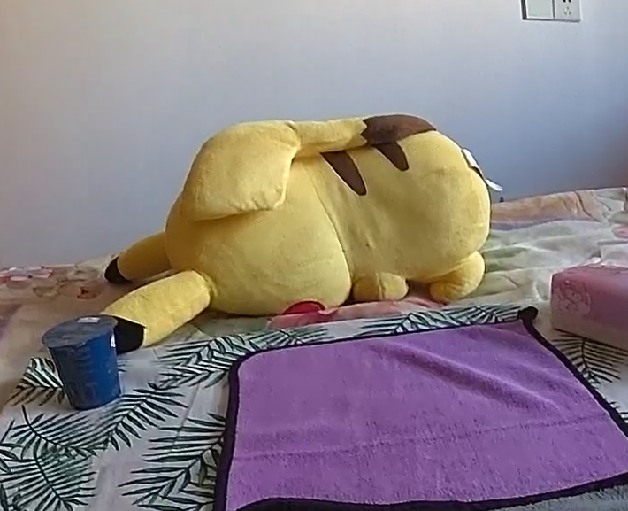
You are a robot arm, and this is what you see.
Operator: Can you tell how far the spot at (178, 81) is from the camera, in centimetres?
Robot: 166.9 centimetres
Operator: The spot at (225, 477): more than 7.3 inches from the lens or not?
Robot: Yes
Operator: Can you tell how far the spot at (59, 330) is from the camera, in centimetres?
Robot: 54.3 centimetres
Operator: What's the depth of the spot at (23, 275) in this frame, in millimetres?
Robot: 953 millimetres
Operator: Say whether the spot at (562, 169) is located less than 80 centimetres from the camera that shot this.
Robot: No
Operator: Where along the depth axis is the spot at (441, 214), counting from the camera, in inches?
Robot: 28.9 inches
